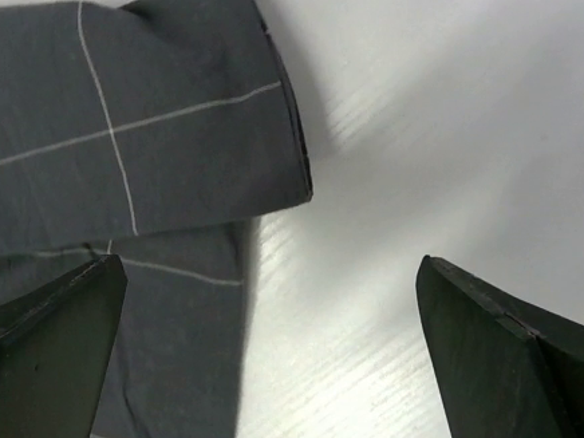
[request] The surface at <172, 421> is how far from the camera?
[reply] 0.245 metres
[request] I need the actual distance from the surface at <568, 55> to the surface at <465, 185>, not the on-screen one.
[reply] 0.056 metres
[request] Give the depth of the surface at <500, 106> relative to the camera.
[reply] 0.190 metres
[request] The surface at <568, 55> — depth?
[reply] 0.182 metres
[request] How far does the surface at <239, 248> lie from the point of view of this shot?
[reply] 0.221 metres
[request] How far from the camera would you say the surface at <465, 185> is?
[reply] 0.198 metres
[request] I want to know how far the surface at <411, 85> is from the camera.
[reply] 0.196 metres
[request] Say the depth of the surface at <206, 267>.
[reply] 0.226 metres
